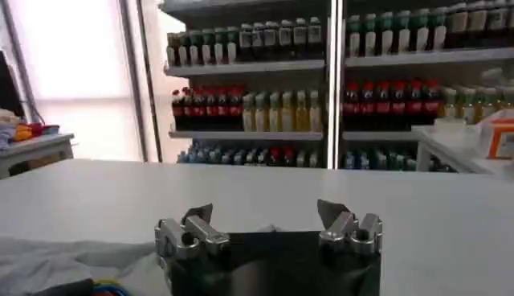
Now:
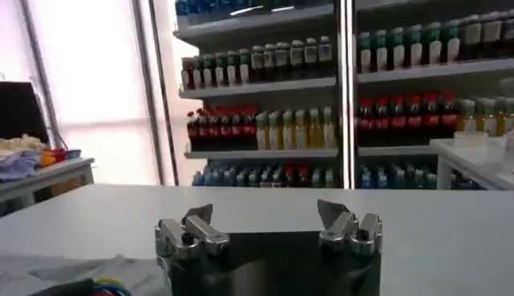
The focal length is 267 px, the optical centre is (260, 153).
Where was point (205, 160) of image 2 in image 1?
[190, 140]
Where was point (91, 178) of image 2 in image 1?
[70, 154]
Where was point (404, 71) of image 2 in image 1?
[391, 56]
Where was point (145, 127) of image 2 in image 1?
[128, 104]
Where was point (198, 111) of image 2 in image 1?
[184, 90]
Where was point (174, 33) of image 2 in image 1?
[160, 6]
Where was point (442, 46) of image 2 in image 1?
[430, 33]
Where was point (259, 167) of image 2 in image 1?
[244, 149]
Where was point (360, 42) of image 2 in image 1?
[349, 25]
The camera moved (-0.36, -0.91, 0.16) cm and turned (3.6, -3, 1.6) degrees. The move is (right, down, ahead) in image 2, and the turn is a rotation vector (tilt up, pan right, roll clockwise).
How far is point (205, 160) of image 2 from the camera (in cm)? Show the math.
Same point in image 1: (190, 140)
Lens distortion: small
Corrected for the turn = (190, 140) rotated by (-3.6, 3, -1.6) degrees = (205, 159)
Shift in y = 159 − 160 = -1 px, too small to triangulate
Depth ≈ 228.4 cm
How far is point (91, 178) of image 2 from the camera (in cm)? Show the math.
Same point in image 1: (70, 154)
Lens distortion: small
Corrected for the turn = (70, 154) rotated by (-3.6, 3, -1.6) degrees = (90, 175)
Shift in y = 175 − 178 = -3 px, too small to triangulate
Depth ≈ 140.3 cm
